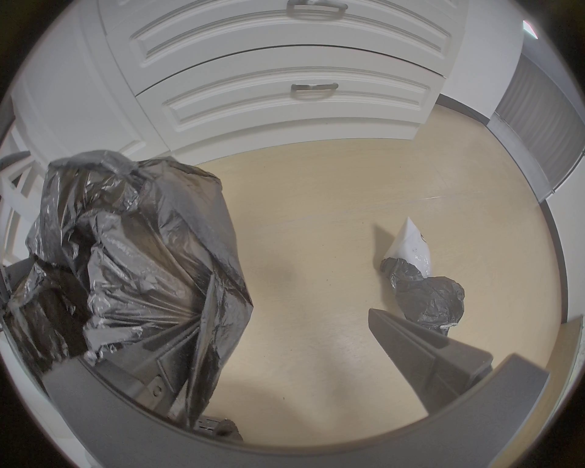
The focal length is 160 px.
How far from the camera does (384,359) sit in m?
0.212

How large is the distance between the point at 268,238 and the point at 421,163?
0.537 meters

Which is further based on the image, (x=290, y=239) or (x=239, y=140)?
(x=239, y=140)

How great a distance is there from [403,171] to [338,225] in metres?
0.287

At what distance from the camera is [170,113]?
25.2 centimetres

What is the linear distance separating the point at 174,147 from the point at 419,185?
69.2 centimetres

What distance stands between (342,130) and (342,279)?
16.35 inches

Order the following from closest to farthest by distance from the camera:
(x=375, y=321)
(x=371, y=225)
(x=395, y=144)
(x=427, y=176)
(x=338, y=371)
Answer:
(x=375, y=321), (x=338, y=371), (x=371, y=225), (x=427, y=176), (x=395, y=144)

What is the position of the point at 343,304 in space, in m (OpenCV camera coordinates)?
(0.090, 0.124, 0.258)

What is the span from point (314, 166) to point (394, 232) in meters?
0.252

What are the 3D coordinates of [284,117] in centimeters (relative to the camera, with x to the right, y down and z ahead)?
(-2.0, -29.4, 34.2)

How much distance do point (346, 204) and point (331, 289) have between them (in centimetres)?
18.6

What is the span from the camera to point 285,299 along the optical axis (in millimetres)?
267

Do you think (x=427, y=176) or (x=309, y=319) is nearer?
(x=309, y=319)

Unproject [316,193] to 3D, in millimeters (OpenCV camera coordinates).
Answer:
(55, -93, 355)

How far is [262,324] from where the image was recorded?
251 millimetres

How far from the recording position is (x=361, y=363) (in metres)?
0.214

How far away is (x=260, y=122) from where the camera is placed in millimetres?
344

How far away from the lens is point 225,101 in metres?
0.273

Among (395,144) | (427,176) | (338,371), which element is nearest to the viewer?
(338,371)

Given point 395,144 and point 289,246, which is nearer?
point 289,246

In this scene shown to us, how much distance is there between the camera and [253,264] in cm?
29.5

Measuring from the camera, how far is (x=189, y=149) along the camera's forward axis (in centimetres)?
36.3
